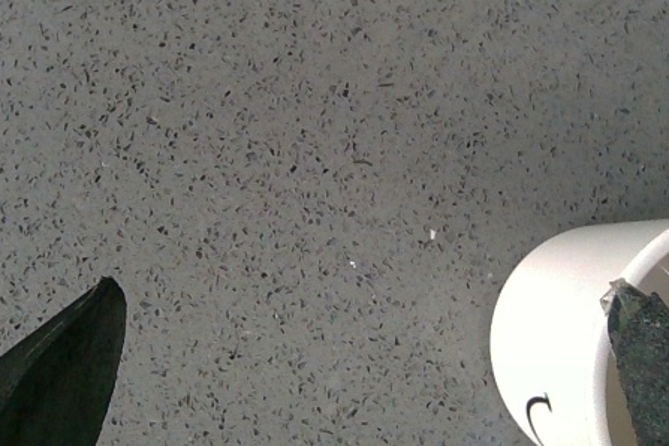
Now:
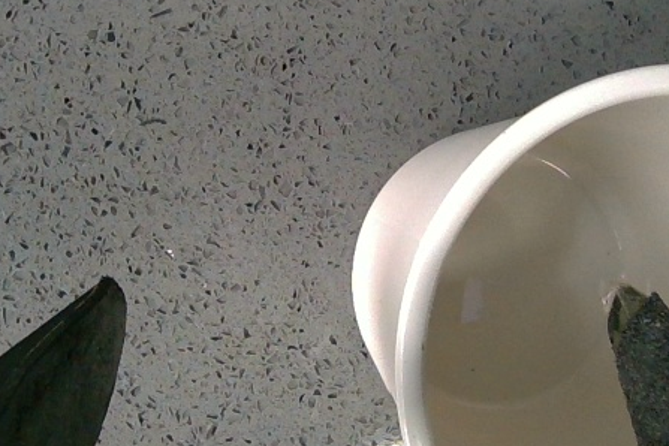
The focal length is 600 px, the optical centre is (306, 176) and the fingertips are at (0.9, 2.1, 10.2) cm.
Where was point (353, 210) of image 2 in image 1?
[499, 265]
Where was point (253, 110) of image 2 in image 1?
[439, 171]
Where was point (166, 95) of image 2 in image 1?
[377, 145]
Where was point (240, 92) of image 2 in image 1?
[432, 155]
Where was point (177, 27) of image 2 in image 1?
[395, 97]
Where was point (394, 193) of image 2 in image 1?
[545, 261]
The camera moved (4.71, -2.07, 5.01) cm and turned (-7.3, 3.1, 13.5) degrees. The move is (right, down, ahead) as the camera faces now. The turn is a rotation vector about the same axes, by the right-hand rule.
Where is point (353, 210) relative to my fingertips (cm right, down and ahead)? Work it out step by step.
In image 1: (499, 265)
Lens distortion: small
Without the rotation = (499, 265) rotated by (7.3, -3.1, -13.5) degrees = (469, 145)
Shift in x = 469 − 353 = 116 px
Pixels from centre = 469 − 306 = 163 px
Depth = (focal length × move right − pixels from centre × move ahead) / shift = (600 × 4.71 − 163 × 5.01) / 116 = (2826 − 816.63) / 116 = 2009.37 / 116 = 17.3 cm
Right of the camera = (x − centre x) × depth / focal length = (353 − 306) × 17.3 / 600 = 1.4 cm
Down from the camera = (y − centre y) × depth / focal length = (210 − 176) × 17.3 / 600 = 1.0 cm
Offset = (right, down, depth) − fingertips = (1.4, 1.0, 17.3) − (0.9, 2.1, 10.2) = (0.5, -1.1, 7.1) cm
Would the fingertips close on that exact spot? no
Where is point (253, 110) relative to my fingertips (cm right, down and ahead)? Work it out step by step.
In image 1: (439, 171)
Lens distortion: small
Without the rotation = (439, 171) rotated by (7.3, -3.1, -13.5) degrees = (393, 68)
Shift in x = 393 − 253 = 140 px
Pixels from centre = 393 − 306 = 87 px
Depth = (focal length × move right − pixels from centre × move ahead) / shift = (600 × 4.71 − 87 × 5.01) / 140 = (2826 − 435.87) / 140 = 2390.13 / 140 = 17.1 cm
Right of the camera = (x − centre x) × depth / focal length = (253 − 306) × 17.1 / 600 = -1.5 cm
Down from the camera = (y − centre y) × depth / focal length = (110 − 176) × 17.1 / 600 = -1.9 cm
Offset = (right, down, depth) − fingertips = (-1.5, -1.9, 17.1) − (0.9, 2.1, 10.2) = (-2.4, -4.0, 6.9) cm
Would the fingertips close on that exact spot? no
